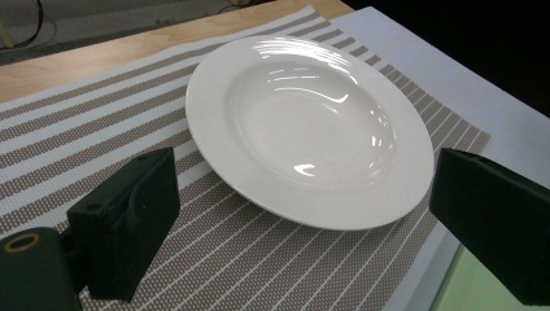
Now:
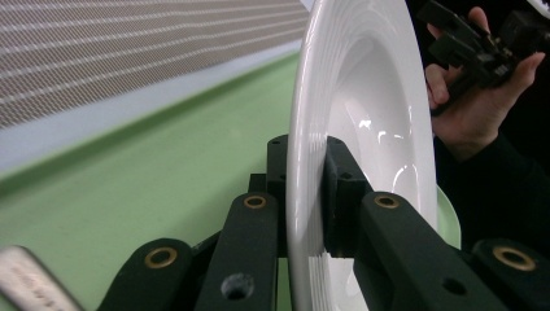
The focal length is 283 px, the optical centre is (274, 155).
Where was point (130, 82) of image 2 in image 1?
out of view
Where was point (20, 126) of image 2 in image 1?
out of view
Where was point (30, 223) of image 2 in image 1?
out of view
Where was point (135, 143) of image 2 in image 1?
out of view
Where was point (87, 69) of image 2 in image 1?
out of view
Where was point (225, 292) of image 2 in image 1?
on the gripper
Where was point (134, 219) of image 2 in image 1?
out of view
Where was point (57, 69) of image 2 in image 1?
out of view
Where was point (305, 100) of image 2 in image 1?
moved
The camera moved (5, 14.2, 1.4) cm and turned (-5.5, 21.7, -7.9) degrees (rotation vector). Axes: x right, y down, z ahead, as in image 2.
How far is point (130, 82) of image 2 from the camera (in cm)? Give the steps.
In image 1: out of view, so can't triangulate
Depth by eye ≈ 16.9 cm
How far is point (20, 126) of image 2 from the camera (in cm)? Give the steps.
In image 1: out of view, so can't triangulate
Depth by eye ≈ 12.5 cm
